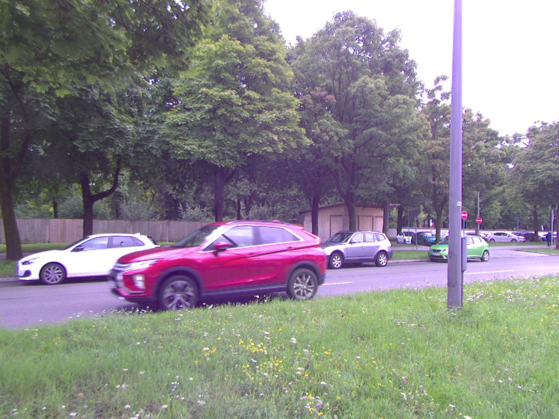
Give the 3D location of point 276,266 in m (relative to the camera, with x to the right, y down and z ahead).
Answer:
(-0.06, 1.09, 7.96)

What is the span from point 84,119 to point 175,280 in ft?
25.5

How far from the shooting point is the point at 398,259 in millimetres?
21931

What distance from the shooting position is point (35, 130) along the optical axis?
1454 cm

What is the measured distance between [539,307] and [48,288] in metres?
10.5

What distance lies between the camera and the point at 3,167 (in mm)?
14085

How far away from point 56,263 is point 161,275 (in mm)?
5909

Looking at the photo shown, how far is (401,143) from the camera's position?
20.7 m

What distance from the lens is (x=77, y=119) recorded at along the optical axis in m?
14.2

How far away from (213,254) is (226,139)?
943 cm

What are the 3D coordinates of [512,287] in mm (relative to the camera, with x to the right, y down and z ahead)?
(4680, 1527, 8251)

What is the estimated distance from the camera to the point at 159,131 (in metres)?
16.4

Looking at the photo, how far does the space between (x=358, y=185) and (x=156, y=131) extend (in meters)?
11.0

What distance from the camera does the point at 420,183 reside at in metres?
29.2

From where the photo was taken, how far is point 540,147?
125ft

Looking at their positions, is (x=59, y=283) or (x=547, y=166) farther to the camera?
(x=547, y=166)

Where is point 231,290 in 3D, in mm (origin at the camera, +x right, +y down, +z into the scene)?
(-902, 1469, 7543)

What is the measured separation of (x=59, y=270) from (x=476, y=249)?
2095 cm

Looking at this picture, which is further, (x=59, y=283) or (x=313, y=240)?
(x=59, y=283)

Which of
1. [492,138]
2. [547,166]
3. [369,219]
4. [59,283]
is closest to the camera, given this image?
[59,283]

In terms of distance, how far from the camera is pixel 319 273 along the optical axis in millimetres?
8544

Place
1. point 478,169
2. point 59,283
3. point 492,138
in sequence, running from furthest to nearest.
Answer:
point 492,138 > point 478,169 > point 59,283

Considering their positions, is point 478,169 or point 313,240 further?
point 478,169
